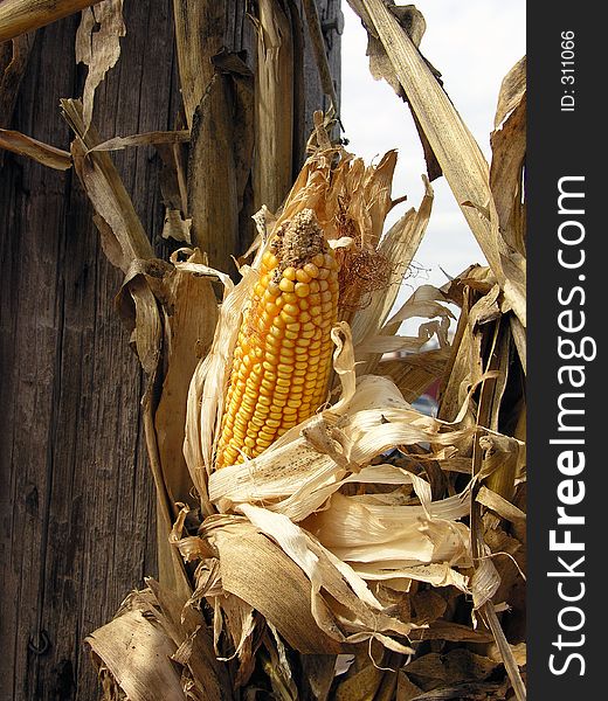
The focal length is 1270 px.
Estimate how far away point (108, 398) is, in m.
0.857
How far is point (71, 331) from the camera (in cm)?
85.9
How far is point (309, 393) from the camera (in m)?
0.700
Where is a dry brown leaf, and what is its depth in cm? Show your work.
Location: (144, 140)
Edges: (91, 148), (188, 134)
Size in pixels = sqrt((188 - 91)^2 + (148 - 134)^2) = 98 px
True size ≈ 6.2 cm
Depth = focal length * true size / size in pixels = 1270 * 6.2 / 98 = 80.3 cm
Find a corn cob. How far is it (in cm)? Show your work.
Location: (281, 342)
Edges: (239, 462), (311, 209)
Size in pixels = sqrt((311 - 239)^2 + (462 - 209)^2) = 263 px
True size ≈ 14.1 cm
Depth = focal length * true size / size in pixels = 1270 * 14.1 / 263 = 68.1 cm
